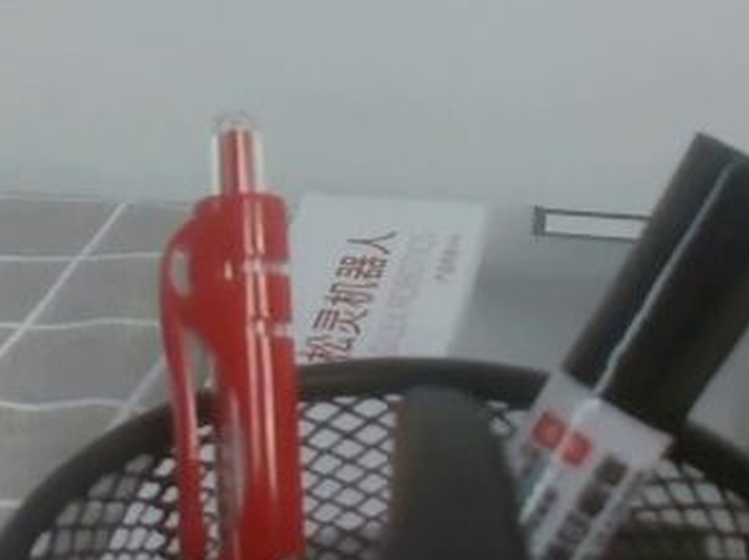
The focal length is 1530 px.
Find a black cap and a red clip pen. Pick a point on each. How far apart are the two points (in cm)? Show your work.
Black cap: at (729, 227), depth ≈ 16.8 cm
Red clip pen: at (228, 304), depth ≈ 18.9 cm
Offset across the image ≈ 5.5 cm
Depth offset = 18.9 - 16.8 = 2.1 cm
Distance = √(offset across the image² + depth offset²) = √(5.5² + 2.1²) = 5.9 cm
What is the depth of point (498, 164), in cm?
47.1
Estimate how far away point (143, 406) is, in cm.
38.0
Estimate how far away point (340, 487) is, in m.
0.202
